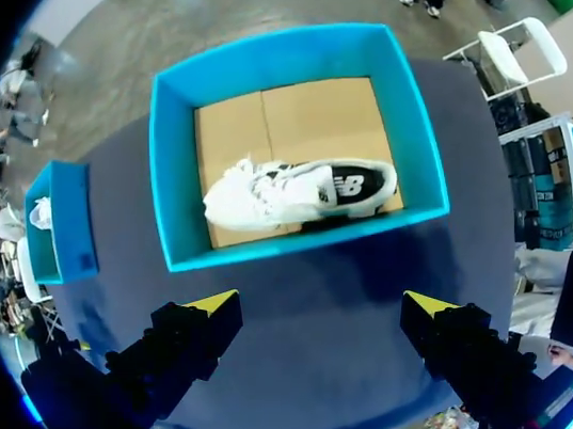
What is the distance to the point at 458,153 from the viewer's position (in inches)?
13.72

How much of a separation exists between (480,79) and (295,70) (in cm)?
178.0

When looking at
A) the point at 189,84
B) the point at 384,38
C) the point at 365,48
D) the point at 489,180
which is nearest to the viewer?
the point at 384,38

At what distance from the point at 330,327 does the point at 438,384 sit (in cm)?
37.6

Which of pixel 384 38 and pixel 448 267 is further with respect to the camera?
pixel 448 267

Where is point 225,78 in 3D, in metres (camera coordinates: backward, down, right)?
(-0.325, -0.229, -0.113)

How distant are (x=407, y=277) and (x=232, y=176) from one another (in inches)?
13.81

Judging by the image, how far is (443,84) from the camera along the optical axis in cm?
34.6

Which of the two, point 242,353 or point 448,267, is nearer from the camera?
point 448,267

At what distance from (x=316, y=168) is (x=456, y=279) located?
37.1 cm

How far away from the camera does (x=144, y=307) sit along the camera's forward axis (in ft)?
1.410

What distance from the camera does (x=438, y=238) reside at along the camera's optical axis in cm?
35.7

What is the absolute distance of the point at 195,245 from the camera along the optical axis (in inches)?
13.43

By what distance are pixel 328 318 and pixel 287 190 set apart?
256 millimetres

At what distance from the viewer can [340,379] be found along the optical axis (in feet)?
1.255

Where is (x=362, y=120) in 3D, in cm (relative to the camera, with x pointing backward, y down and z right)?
(-36.5, -17.3, 13.3)

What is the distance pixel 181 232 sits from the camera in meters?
0.309

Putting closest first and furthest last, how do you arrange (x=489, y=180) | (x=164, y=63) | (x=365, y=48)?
(x=365, y=48) → (x=489, y=180) → (x=164, y=63)

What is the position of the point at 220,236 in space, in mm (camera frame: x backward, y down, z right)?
(-396, 39, -121)

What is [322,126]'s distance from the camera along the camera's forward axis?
0.373 metres

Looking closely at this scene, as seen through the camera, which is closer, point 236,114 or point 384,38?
point 384,38

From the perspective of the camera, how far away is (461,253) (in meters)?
0.351

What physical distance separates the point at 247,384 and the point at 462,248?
56.5 centimetres
